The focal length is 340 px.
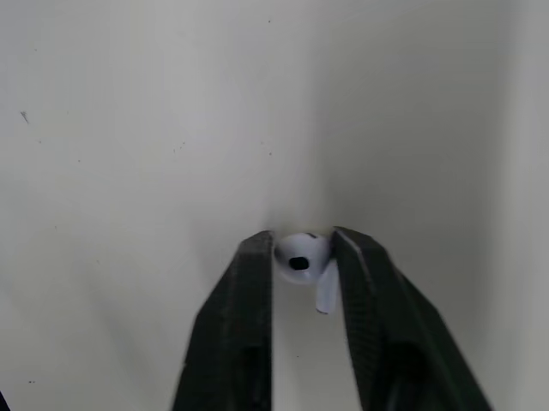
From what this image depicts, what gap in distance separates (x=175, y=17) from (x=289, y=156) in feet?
0.147

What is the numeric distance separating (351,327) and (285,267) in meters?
0.025

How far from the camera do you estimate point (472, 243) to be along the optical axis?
0.096m

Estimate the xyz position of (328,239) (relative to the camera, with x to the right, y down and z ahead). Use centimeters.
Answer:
(1.6, 0.9, 9.9)

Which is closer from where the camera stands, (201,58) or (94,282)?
(201,58)

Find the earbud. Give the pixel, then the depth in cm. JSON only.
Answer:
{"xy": [299, 256], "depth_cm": 9.4}

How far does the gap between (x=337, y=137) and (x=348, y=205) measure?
20mm

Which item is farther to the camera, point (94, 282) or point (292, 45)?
point (94, 282)

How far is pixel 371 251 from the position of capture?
0.077m

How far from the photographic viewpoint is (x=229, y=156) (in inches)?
3.70

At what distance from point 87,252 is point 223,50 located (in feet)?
0.260

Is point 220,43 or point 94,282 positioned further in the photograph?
point 94,282

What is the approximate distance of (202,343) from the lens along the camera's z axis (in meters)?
0.062

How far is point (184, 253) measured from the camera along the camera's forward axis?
108mm

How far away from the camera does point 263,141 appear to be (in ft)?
0.300

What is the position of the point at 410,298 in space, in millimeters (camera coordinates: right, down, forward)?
(28, 18, 67)

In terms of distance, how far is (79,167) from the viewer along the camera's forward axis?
10.0cm

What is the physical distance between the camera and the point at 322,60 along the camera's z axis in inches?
3.23
